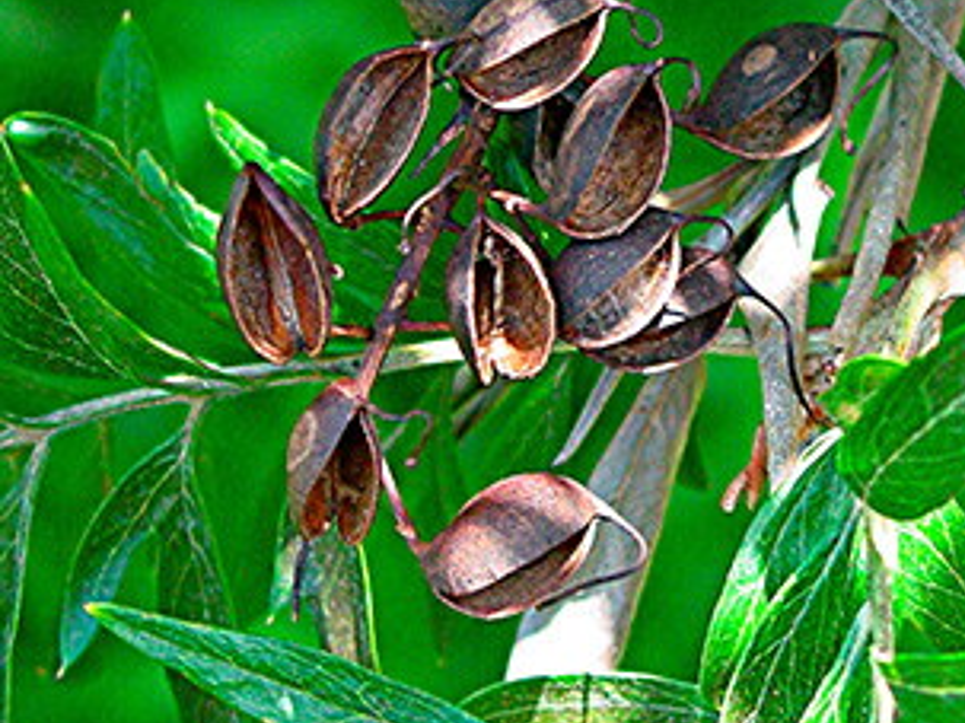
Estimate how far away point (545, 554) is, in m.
0.450
